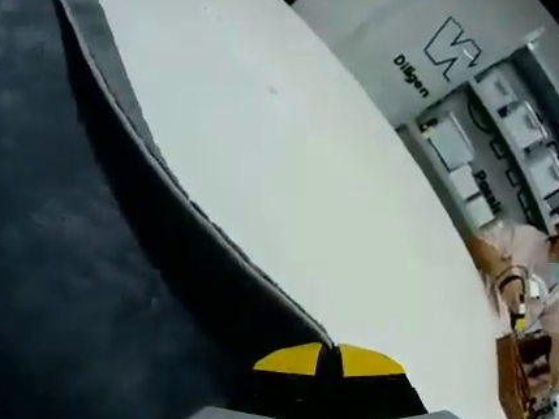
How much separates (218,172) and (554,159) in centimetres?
210.6

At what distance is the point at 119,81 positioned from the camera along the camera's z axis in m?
0.182

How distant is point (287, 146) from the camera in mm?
313

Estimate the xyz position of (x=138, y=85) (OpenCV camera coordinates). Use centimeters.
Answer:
(-12.8, -10.9, 20.5)

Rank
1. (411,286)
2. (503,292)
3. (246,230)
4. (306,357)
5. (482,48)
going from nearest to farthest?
1. (306,357)
2. (246,230)
3. (411,286)
4. (503,292)
5. (482,48)

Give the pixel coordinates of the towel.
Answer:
(33, 234)

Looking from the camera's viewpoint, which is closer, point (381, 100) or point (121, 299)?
point (121, 299)

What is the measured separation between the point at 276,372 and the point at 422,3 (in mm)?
2847

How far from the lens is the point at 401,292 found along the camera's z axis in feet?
1.048

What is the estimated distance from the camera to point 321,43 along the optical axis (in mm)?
791

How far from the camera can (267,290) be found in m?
0.121

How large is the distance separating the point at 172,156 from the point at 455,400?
0.467 metres

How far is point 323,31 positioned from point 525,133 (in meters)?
1.978

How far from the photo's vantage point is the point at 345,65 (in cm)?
234.7

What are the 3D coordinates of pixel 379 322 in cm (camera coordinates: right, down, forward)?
(10.2, 11.8, 25.7)

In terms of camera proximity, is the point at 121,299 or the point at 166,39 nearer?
the point at 121,299

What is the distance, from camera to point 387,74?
2.196 m

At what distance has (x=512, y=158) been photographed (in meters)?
1.760
